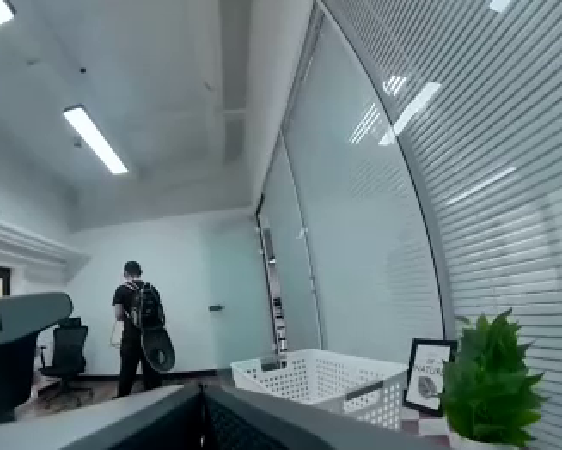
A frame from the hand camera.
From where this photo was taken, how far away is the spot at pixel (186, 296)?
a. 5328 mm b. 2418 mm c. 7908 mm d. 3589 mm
d. 3589 mm
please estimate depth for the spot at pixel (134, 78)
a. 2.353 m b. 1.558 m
a. 2.353 m
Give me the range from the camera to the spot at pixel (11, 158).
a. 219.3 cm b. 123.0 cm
a. 219.3 cm
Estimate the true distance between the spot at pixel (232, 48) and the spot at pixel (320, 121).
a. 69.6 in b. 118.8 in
a. 69.6 in
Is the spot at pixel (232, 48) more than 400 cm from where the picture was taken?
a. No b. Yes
a. No
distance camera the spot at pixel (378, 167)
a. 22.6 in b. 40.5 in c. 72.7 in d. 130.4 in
b. 40.5 in
